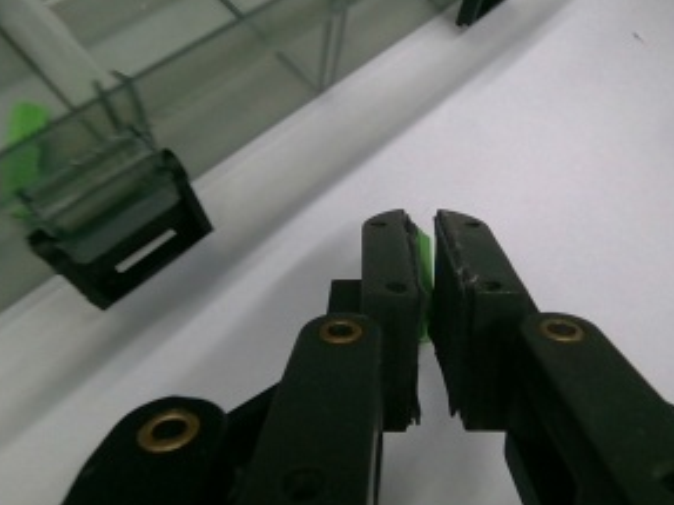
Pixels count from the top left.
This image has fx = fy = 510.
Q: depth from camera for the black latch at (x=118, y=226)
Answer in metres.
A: Roughly 0.092 meters.
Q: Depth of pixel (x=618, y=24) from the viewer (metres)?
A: Roughly 0.158 meters.
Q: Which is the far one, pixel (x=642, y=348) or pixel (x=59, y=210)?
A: Pixel (x=642, y=348).
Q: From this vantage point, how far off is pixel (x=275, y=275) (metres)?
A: Roughly 0.117 meters.
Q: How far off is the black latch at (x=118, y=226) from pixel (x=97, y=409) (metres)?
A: Roughly 0.038 meters.
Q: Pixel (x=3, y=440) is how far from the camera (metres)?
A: Roughly 0.101 meters.
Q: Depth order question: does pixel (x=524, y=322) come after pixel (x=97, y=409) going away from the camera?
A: No.
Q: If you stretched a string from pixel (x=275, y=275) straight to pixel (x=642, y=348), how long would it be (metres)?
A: Roughly 0.091 meters.
